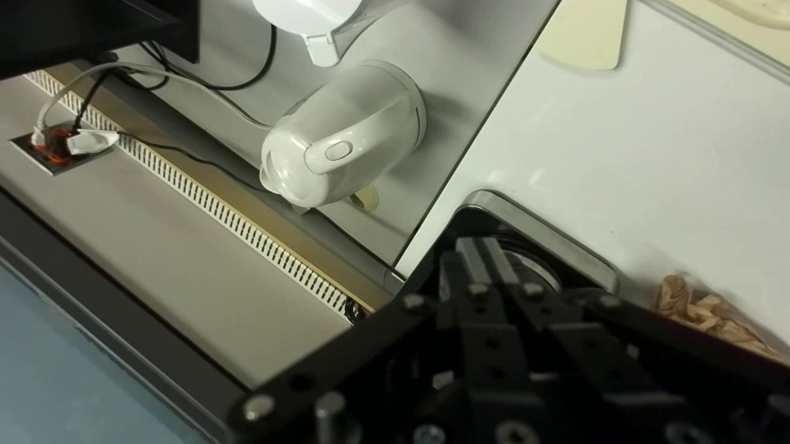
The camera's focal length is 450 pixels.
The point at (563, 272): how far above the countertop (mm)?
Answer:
51 millimeters
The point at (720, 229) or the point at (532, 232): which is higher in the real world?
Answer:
The point at (532, 232)
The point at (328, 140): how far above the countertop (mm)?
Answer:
77 millimeters
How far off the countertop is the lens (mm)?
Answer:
462 millimeters
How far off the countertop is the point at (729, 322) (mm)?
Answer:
36 millimeters
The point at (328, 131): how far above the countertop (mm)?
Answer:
65 millimeters
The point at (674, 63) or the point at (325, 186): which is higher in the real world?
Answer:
The point at (325, 186)
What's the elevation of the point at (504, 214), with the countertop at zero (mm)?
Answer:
33 millimeters
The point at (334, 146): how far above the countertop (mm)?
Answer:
82 millimeters
